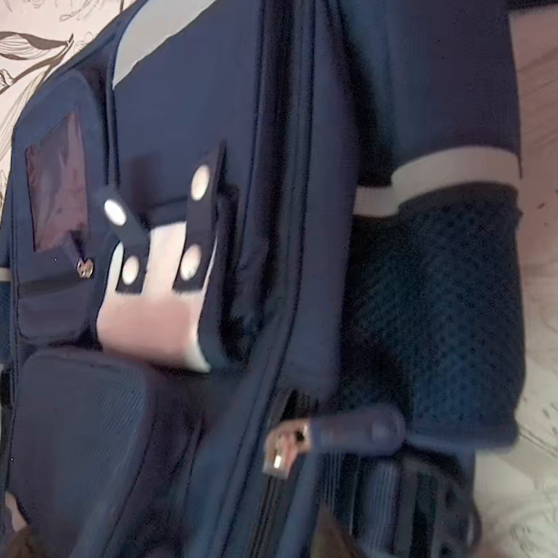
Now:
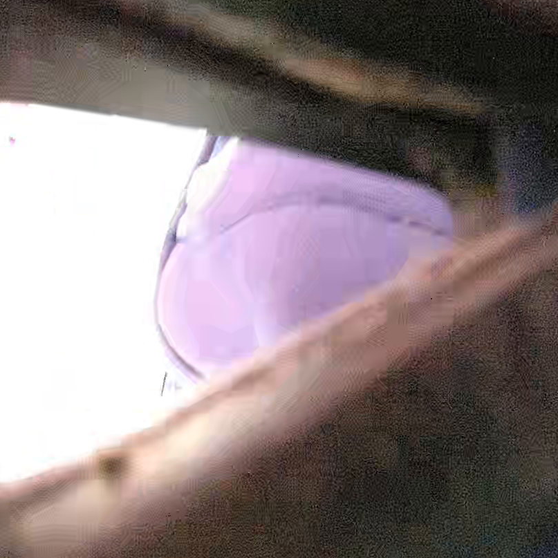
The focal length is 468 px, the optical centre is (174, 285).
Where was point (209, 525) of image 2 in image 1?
moved
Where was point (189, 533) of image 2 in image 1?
moved
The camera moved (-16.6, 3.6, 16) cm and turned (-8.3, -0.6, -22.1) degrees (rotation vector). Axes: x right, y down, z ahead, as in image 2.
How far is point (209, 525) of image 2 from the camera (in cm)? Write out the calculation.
In image 1: it moved, so can't triangulate
Depth by eye: about 4.0 cm
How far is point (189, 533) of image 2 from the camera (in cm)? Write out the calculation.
In image 1: it moved, so can't triangulate
Depth by eye: about 4.0 cm
